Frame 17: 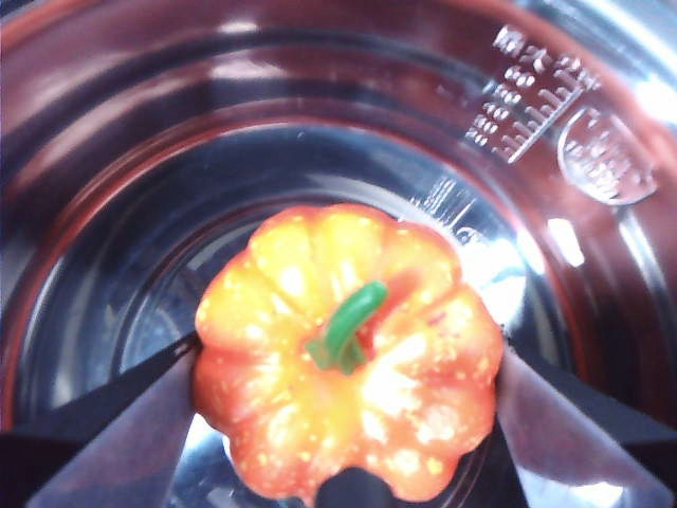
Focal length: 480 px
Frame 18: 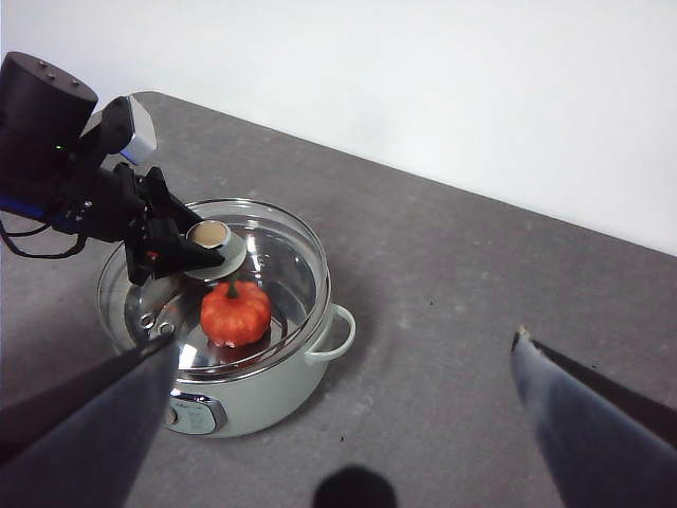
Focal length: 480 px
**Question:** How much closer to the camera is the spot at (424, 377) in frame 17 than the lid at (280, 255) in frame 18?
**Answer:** 481 millimetres

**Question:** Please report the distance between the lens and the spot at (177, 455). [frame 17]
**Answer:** 113 millimetres

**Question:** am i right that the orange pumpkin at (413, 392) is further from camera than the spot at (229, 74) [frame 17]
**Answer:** no

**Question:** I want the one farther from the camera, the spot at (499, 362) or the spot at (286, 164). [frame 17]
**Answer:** the spot at (286, 164)

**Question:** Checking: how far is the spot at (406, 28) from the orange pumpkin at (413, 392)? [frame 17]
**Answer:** 96 millimetres

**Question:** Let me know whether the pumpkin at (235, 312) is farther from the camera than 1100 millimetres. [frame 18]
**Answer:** no

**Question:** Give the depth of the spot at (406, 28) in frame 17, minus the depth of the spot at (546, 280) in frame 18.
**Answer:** -605 millimetres

